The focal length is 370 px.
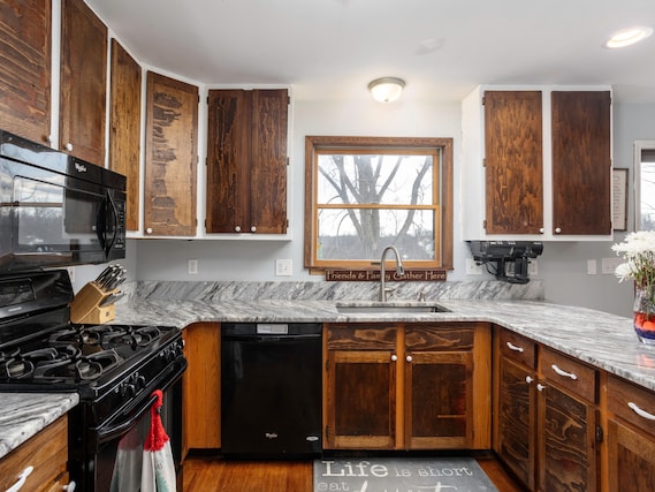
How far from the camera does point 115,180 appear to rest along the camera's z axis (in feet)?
5.41

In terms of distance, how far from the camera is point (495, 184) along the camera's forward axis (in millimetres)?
2353

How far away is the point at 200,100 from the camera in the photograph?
2.34 meters

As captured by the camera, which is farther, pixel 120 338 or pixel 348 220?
pixel 348 220

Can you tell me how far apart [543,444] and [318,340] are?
45.3 inches

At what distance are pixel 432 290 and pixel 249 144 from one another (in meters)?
1.60

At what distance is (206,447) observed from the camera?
2.09 metres

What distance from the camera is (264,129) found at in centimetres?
234

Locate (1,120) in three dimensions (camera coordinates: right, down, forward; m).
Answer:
(-1.02, -0.39, 1.14)

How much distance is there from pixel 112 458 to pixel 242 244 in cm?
167

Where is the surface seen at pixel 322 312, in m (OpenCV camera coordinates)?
(-0.03, 0.39, 2.16)

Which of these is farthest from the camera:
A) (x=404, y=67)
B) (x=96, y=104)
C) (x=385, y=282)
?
(x=385, y=282)

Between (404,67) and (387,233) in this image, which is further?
(387,233)

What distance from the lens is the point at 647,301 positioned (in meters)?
1.40

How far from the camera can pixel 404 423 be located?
82.3 inches

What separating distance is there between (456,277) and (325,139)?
1.36m

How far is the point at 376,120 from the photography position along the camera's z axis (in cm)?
265

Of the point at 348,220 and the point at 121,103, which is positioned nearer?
the point at 121,103

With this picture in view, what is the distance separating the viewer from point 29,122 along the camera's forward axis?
1.26m

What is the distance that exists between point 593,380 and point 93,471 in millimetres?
1650

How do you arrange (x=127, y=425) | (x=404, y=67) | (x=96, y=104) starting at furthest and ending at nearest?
(x=404, y=67) > (x=96, y=104) > (x=127, y=425)

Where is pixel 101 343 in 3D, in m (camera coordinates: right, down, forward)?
(-0.85, 0.37, 1.39)

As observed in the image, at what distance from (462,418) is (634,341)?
0.98 meters
